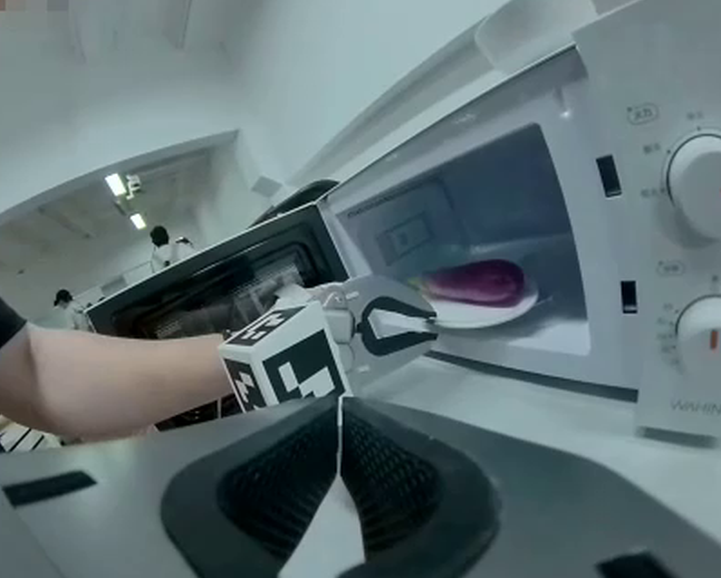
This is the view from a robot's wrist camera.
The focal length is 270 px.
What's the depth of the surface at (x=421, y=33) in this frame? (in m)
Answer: About 0.92 metres from the camera.
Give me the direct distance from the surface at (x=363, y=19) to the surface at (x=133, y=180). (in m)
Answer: Around 3.97 metres.
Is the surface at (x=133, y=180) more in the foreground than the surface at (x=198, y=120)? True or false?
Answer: false
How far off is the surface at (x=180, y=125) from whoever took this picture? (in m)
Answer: It's roughly 1.84 metres from the lens.
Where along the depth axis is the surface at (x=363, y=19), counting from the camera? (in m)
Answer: 1.04 metres, roughly.
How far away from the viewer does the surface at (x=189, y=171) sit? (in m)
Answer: 4.16 metres from the camera.
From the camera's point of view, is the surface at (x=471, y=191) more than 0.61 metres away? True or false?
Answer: false
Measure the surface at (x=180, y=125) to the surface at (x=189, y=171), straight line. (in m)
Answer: 2.87 metres
